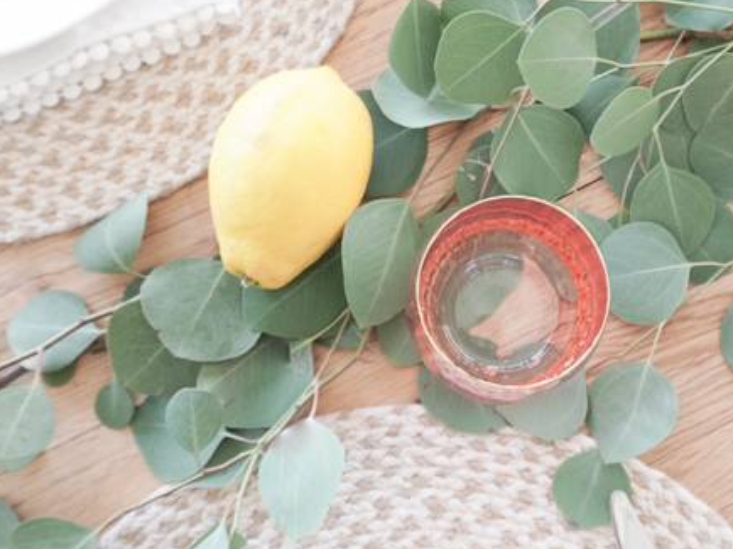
* **the eucalyptus leaf at (x=379, y=259) size along longest axis (inches):** 2.0
* **the red glass cup at (x=507, y=299)_width (inches):** 3.3
* **the eucalyptus leaf at (x=379, y=259) depth value (inches):** 19.2
